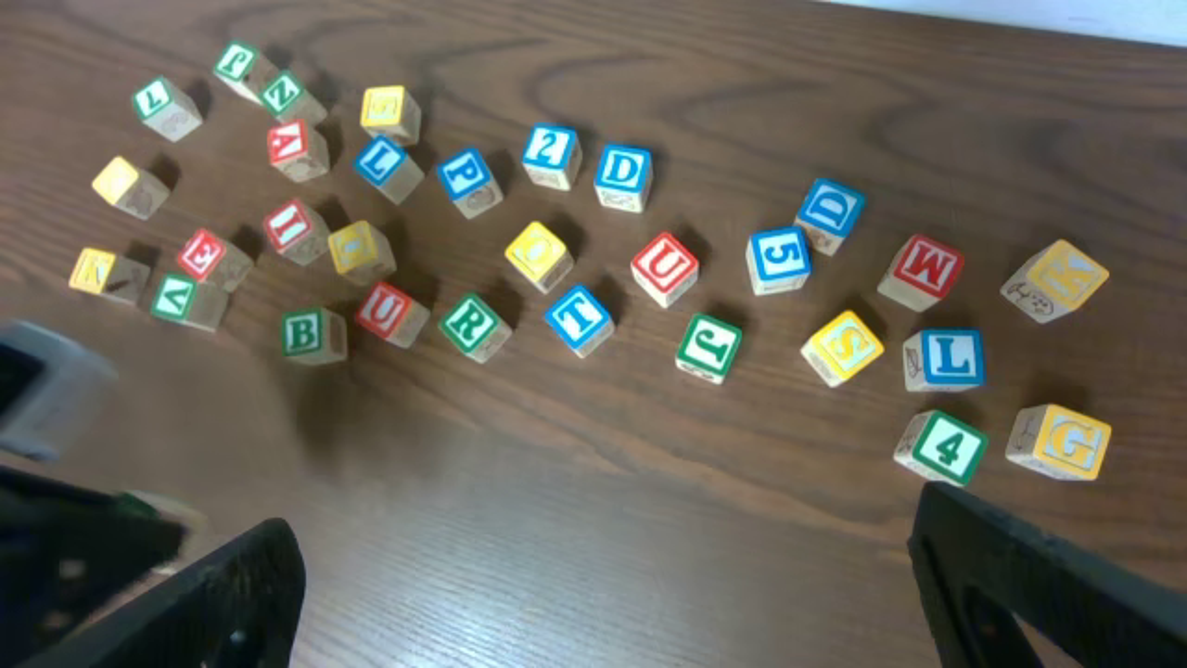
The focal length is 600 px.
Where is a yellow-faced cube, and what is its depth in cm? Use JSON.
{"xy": [842, 346], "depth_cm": 33.3}
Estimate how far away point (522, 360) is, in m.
0.393
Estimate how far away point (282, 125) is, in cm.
43.1
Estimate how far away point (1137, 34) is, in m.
0.373
